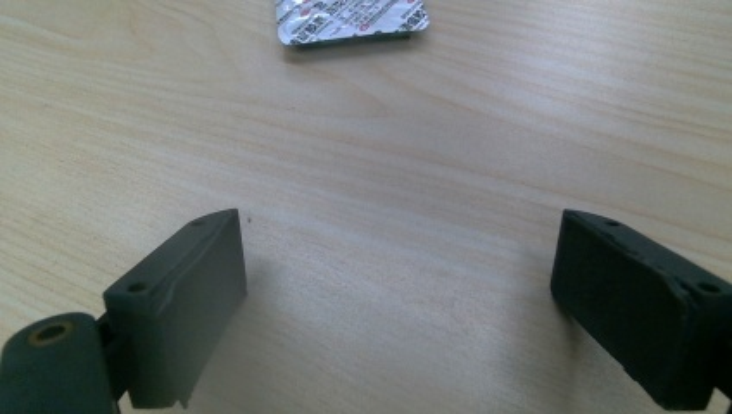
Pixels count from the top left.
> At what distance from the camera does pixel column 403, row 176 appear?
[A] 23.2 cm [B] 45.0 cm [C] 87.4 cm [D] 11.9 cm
[D]
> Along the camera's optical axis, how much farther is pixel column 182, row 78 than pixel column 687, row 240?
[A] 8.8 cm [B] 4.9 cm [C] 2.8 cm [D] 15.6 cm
[C]
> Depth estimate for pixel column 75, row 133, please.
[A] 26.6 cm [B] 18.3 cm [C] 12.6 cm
[C]
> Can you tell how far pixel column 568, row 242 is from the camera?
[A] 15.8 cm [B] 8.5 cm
[B]
